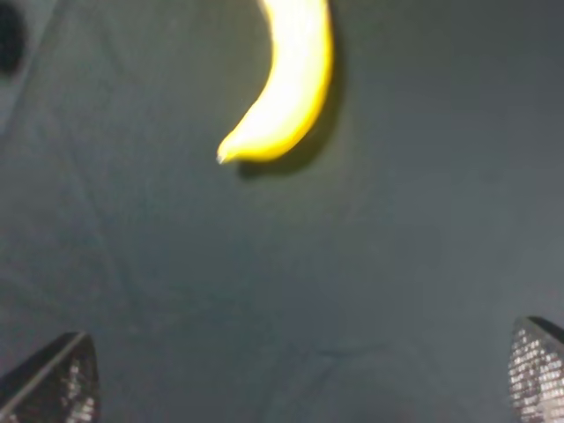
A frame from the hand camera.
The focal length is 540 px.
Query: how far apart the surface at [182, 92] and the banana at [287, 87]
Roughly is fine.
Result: 7 cm
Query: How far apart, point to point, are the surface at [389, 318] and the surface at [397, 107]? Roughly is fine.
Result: 13 cm
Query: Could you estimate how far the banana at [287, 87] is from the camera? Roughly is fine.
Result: 31 cm
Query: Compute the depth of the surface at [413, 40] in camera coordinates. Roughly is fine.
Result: 35 cm
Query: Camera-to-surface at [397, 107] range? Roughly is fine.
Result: 34 cm
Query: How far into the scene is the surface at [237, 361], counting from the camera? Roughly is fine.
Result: 33 cm
